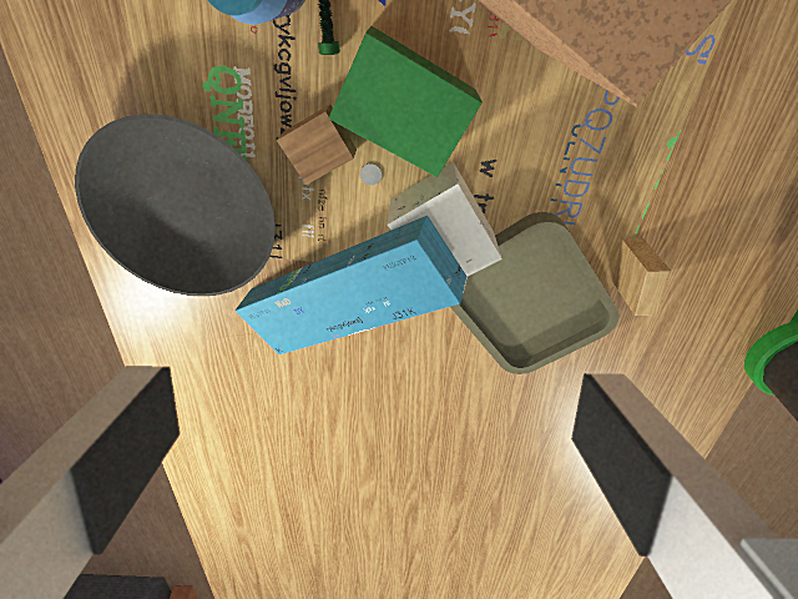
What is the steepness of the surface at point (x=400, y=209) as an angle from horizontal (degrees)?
89

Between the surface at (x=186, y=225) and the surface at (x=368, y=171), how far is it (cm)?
17

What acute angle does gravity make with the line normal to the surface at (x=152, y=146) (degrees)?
34

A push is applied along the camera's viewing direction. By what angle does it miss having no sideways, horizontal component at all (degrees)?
34

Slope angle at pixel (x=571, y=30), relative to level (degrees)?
0

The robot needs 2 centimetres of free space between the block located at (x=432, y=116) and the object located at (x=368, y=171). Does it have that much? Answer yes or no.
Yes.

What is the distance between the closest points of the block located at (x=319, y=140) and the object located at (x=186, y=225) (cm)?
3

